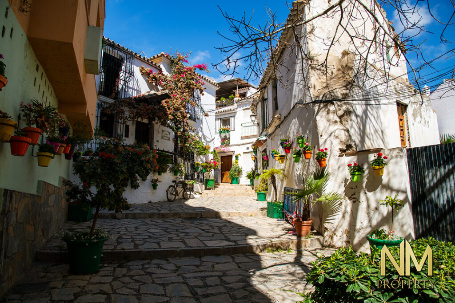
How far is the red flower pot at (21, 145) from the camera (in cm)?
275.9
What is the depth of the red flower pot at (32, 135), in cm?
306.4
